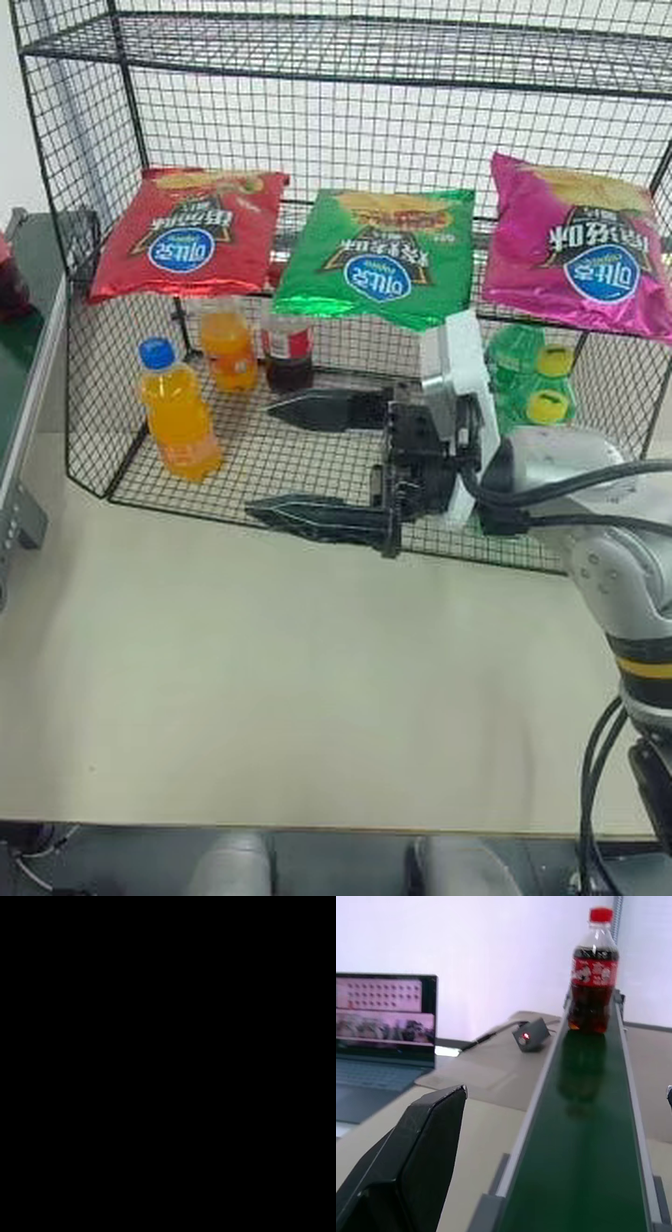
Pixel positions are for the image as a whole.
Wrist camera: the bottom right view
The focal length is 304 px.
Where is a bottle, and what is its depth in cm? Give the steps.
Pixel: (593, 973)
Opposite edges: (571, 967), (615, 972)
Apparent size = √((615 - 571)² + (972 - 967)²) = 44 px
Physical size ≈ 5.6 cm
Distance from the camera = focal length × physical size / apparent size = 304 × 5.6 / 44 = 38.7 cm
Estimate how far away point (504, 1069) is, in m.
0.496
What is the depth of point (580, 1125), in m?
0.238
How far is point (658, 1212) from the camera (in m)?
0.170
